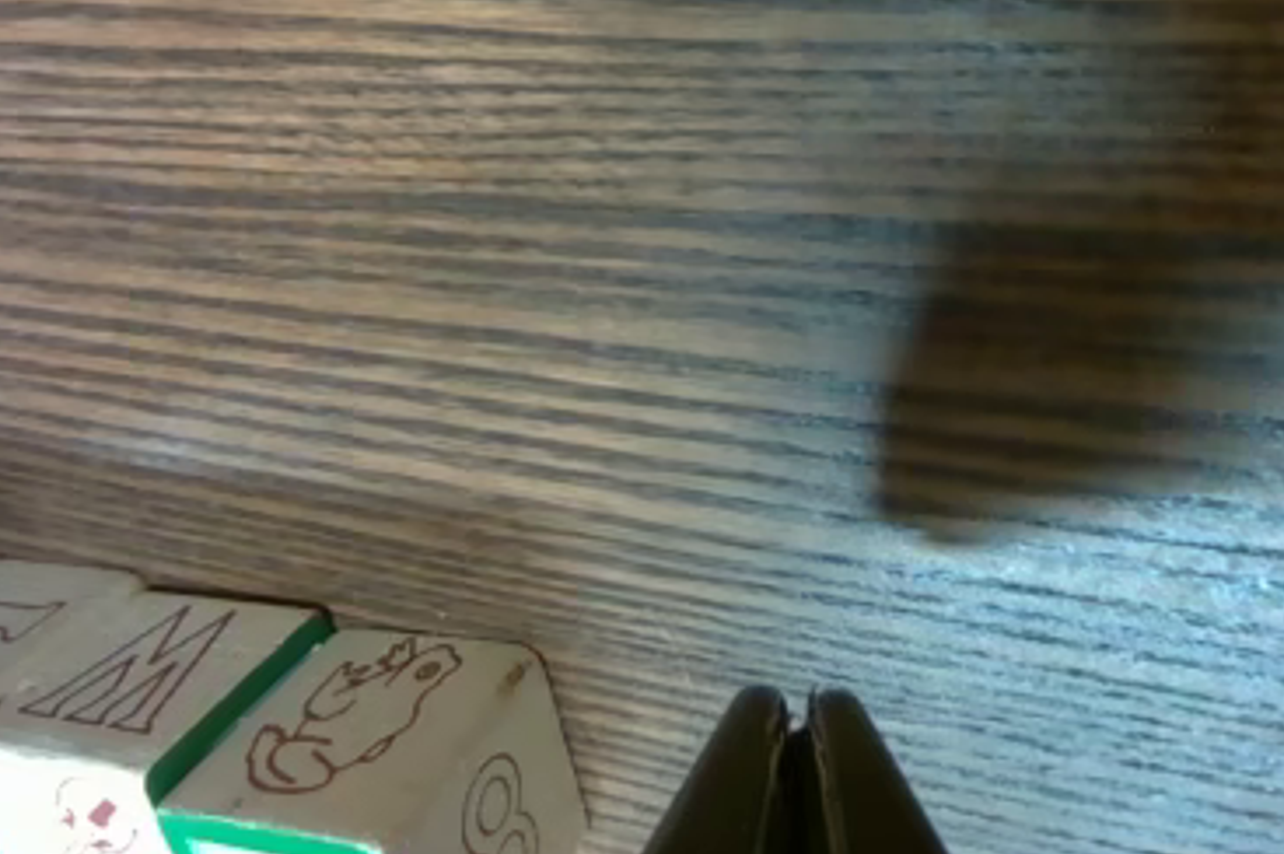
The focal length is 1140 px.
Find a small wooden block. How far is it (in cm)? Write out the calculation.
Location: (376, 813)
Edges: (169, 799), (579, 799)
Size in pixels = 579 - 169 = 410 px
Physical size ~ 4.4 cm
Distance from the camera = focal length * physical size / size in pixels = 1140 * 4.4 / 410 = 12.2 cm
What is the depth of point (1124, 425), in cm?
9.8
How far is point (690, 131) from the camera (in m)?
0.099
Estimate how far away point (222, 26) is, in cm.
11.1
